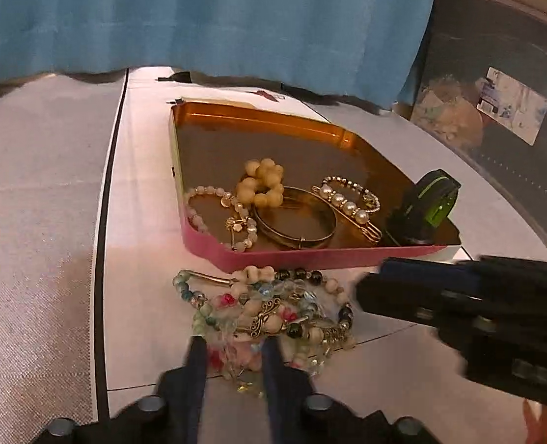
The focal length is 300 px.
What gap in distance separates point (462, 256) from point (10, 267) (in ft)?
1.199

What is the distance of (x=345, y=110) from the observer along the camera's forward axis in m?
0.615

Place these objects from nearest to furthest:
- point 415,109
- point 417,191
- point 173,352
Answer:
point 173,352
point 417,191
point 415,109

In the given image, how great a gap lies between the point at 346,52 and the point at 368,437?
1.948 feet

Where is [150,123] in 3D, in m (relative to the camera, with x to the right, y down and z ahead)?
(-0.136, -0.118, 0.315)

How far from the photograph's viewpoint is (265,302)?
0.475 ft

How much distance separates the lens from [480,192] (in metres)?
0.456

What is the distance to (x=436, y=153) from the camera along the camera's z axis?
0.542 m

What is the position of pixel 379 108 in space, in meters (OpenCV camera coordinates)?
(0.264, -0.285, 0.679)

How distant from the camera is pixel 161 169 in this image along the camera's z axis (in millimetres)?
237

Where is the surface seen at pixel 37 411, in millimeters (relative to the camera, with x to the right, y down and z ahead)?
(-94, 73, 74)

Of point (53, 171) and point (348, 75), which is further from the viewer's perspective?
point (348, 75)

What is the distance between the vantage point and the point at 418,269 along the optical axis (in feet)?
0.406

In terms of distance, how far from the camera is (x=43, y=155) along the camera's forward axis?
220 mm

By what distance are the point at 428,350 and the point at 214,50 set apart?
509 mm

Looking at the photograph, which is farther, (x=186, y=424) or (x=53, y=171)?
(x=53, y=171)

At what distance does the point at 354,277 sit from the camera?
0.617ft

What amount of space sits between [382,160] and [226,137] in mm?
192

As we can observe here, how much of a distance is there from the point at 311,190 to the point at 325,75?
1.183ft

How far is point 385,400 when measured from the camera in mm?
123

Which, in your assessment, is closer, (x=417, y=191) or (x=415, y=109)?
(x=417, y=191)

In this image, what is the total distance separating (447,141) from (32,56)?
894 millimetres

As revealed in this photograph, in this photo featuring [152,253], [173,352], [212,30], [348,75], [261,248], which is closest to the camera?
[173,352]
